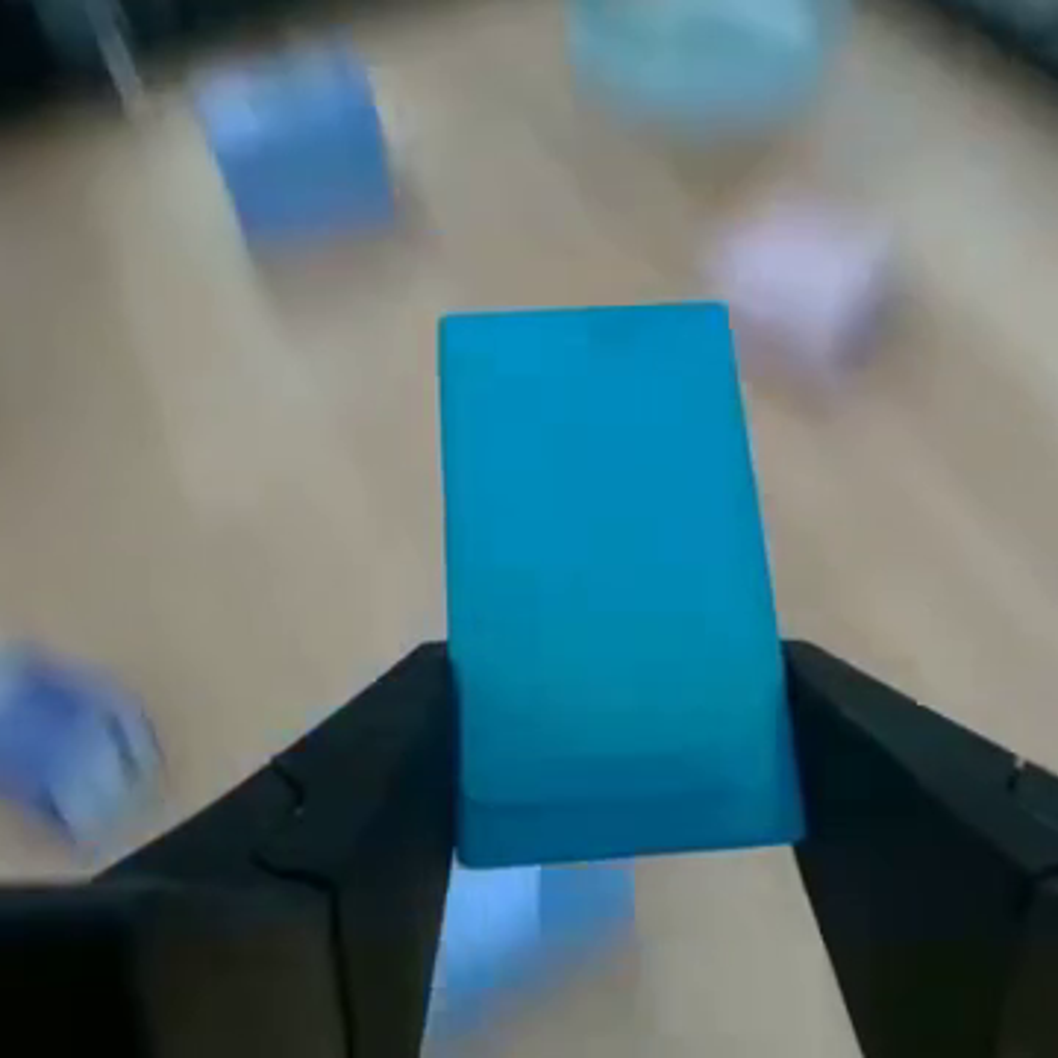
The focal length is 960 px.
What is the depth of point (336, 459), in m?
0.286
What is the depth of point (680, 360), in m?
0.108
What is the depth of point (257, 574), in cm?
26.3
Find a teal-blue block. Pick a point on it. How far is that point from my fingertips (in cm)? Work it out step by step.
Where the fingertips would meet: pixel (629, 689), depth ~ 10.9 cm
Teal-blue block: pixel (615, 574), depth ~ 9.8 cm
Ahead = object depth - fingertip depth = 9.8 - 10.9 = -1.1 cm
Right of the fingertips ~ -0.2 cm
Down from the fingertips ~ -1.4 cm
Distance = sqrt(ahead**2 + right**2 + down**2) = sqrt((-1.1)**2 + (-0.2)**2 + (-1.4)**2) = 1.8 cm
